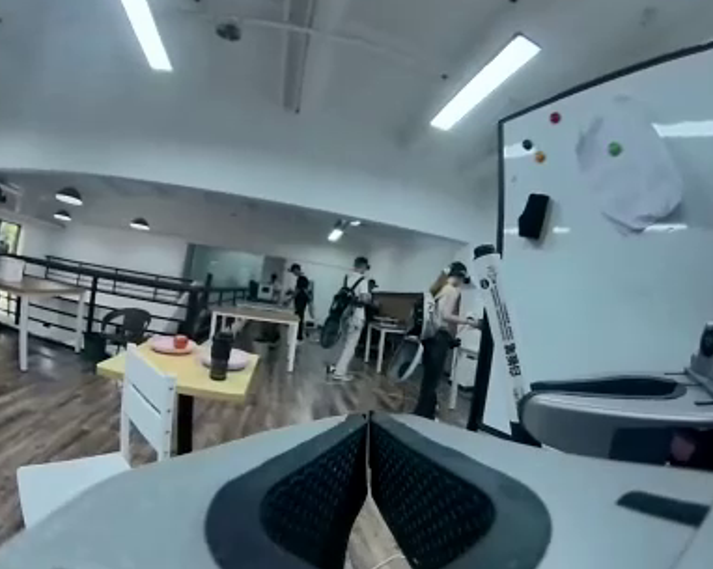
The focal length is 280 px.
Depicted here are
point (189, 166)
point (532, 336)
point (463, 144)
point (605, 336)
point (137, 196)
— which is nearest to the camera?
point (605, 336)

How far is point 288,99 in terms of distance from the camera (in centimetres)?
284.9

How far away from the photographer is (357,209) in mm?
3302

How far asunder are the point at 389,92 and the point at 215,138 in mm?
2016

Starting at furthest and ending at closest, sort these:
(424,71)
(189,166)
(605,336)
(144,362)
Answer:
(189,166) → (424,71) → (144,362) → (605,336)

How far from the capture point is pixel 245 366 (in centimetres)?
123.2

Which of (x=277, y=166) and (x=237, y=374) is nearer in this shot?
(x=237, y=374)

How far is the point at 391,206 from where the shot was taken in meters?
3.42

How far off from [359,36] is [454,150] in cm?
189.0

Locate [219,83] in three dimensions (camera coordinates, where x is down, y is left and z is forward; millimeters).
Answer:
(-2326, 1598, 2657)

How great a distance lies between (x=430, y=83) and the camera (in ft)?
8.01

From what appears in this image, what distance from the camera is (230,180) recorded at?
2.89 meters

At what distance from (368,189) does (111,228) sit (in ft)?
12.82

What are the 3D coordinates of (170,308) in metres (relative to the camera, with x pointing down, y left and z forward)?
(0.297, 2.180, 2.982)

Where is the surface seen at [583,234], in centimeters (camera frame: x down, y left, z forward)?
(-10.7, -49.4, 51.3)

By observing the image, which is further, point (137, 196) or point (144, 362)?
point (137, 196)

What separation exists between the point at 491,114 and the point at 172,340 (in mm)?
3394

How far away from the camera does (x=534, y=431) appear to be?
12.5cm

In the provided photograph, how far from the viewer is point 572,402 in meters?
0.12

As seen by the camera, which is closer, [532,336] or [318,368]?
[532,336]

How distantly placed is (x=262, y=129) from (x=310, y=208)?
111.6cm

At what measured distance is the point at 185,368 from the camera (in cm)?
103.6

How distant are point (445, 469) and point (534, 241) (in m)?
0.70
